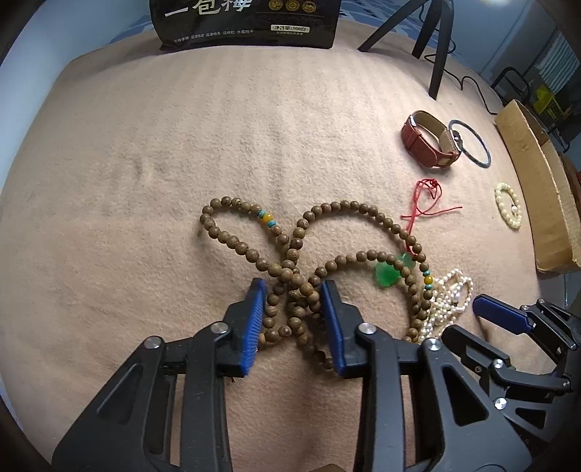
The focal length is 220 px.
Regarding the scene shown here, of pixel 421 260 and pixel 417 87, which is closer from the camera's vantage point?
pixel 421 260

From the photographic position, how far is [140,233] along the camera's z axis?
122 mm

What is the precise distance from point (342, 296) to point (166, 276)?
0.104 m

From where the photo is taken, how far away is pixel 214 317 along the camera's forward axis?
0.367ft

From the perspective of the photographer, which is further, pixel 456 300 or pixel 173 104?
pixel 173 104

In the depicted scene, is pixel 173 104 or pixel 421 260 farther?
pixel 173 104

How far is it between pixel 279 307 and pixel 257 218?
0.053 metres

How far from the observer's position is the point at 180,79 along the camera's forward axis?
0.569ft

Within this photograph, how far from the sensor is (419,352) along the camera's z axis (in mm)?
65

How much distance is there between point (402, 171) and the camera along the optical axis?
156 mm

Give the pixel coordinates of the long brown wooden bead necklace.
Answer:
(291, 254)

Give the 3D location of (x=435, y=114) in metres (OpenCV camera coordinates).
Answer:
(0.168, -0.133, 0.195)

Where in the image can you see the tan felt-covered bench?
(145, 182)

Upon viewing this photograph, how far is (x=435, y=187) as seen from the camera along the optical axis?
15.4cm

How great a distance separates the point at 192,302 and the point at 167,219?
55 mm

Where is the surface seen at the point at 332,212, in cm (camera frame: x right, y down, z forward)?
(2.6, -1.1, 13.8)

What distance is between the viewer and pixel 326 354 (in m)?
0.109

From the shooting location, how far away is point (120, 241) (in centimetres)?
11.9

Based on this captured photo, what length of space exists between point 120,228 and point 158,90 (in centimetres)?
14.9
